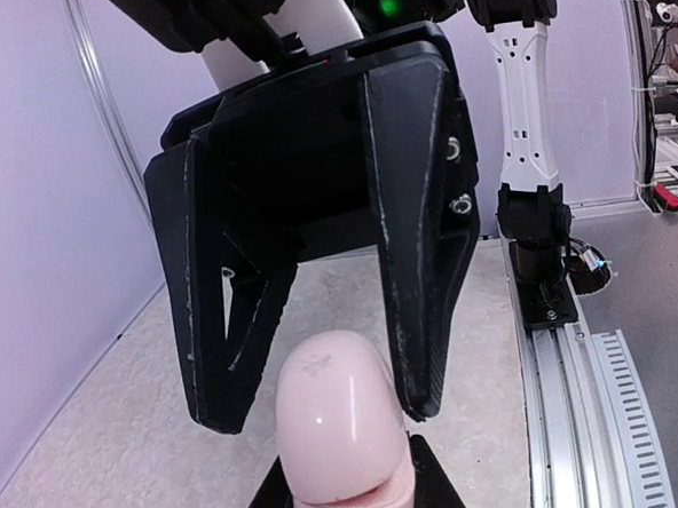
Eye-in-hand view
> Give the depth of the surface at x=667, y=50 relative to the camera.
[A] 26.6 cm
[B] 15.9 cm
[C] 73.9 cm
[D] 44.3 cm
[D] 44.3 cm
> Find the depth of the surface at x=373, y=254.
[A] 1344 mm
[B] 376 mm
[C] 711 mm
[C] 711 mm
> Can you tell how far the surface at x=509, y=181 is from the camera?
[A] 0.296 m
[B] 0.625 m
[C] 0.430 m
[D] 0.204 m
[C] 0.430 m
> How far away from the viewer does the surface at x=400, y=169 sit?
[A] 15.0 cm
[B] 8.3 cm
[B] 8.3 cm
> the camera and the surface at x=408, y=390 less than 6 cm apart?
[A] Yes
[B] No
[B] No
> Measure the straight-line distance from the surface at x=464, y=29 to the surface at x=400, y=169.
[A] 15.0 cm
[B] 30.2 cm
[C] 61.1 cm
[C] 61.1 cm
